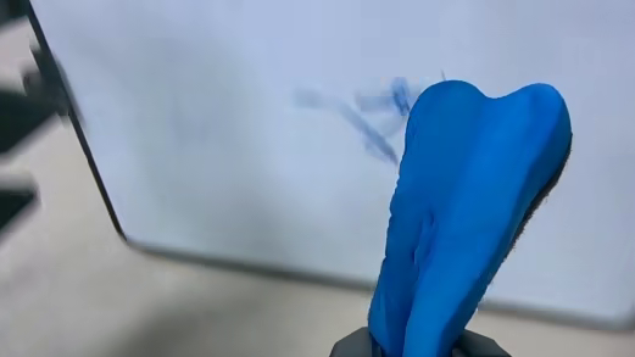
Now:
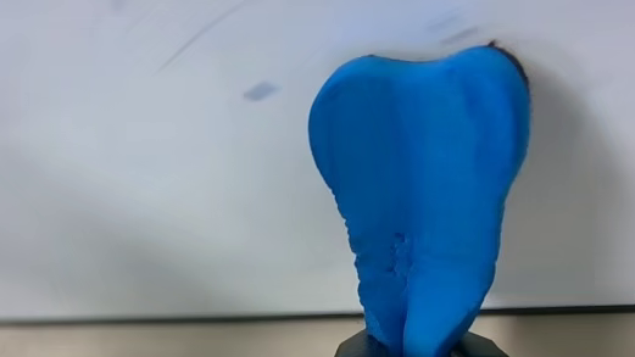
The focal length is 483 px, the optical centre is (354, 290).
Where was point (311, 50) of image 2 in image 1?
[394, 129]
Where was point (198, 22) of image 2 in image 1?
[354, 105]
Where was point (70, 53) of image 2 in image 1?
[295, 102]
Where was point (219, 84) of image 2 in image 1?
[351, 132]
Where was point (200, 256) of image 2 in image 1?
[293, 223]
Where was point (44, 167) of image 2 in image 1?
[245, 148]
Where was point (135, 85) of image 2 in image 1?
[314, 123]
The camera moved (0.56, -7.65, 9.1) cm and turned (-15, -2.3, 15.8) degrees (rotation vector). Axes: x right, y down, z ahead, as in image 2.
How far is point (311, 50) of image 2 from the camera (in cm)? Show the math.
Same point in image 1: (394, 129)
Lens distortion: small
With the camera's turn undone = (394, 129) rotated by (15, 2.3, -15.8) degrees = (349, -37)
Parallax in y = -37 − 50 = -87 px
Pixels from centre = -37 − 290 = -327 px
Depth = (focal length × move down − pixels from centre × move ahead) ÷ parallax = (483 × (-7.65) − (-327) × 9.1) ÷ (-87) = (-3694.95 − (-2975.7)) ÷ (-87) = -719.25 ÷ (-87) = 8.3 cm
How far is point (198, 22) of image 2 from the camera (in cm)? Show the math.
Same point in image 1: (354, 105)
Lens distortion: small
With the camera's turn undone = (354, 105) rotated by (15, 2.3, -15.8) degrees = (298, -52)
Parallax in x = 298 − 198 = 100 px
Pixels from centre = 298 − 354 = -56 px
Depth = (focal length × move right − pixels from centre × move ahead) ÷ parallax = (483 × 0.56 − (-56) × 9.1) ÷ 100 = (270.48 − (-509.6)) ÷ 100 = 780.08 ÷ 100 = 7.8 cm
